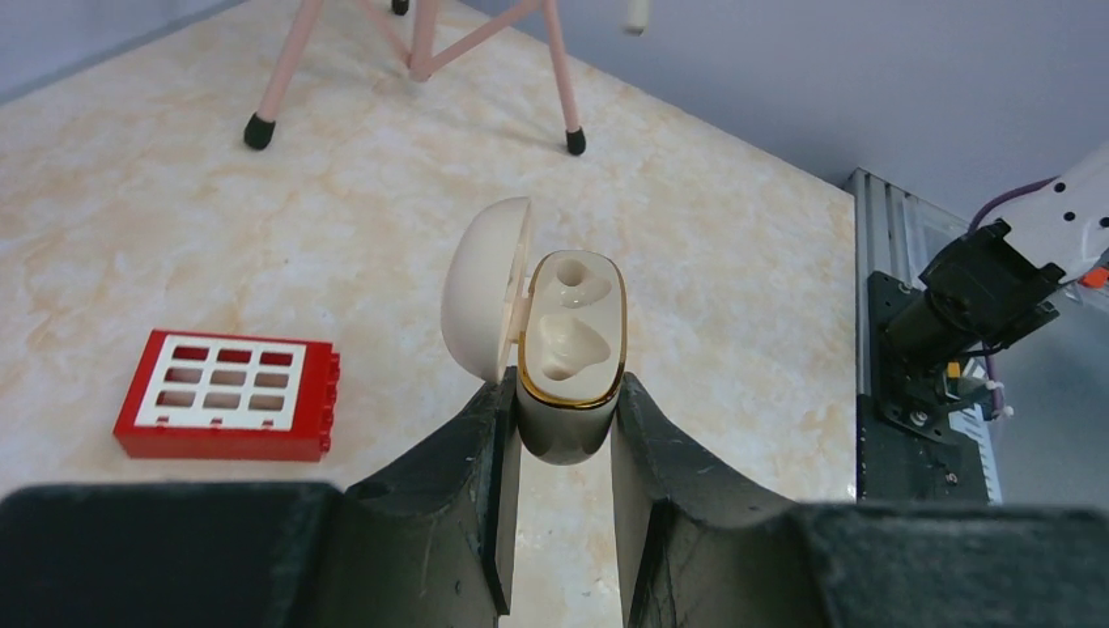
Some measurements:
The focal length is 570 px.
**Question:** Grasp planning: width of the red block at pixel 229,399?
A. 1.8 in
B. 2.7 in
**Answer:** B

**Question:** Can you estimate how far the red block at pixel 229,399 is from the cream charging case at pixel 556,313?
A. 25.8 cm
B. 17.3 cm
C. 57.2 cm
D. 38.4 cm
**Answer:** A

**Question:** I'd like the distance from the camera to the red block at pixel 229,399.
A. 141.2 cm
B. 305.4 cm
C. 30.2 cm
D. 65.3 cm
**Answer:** C

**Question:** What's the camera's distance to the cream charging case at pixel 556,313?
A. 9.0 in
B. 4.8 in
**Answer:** B

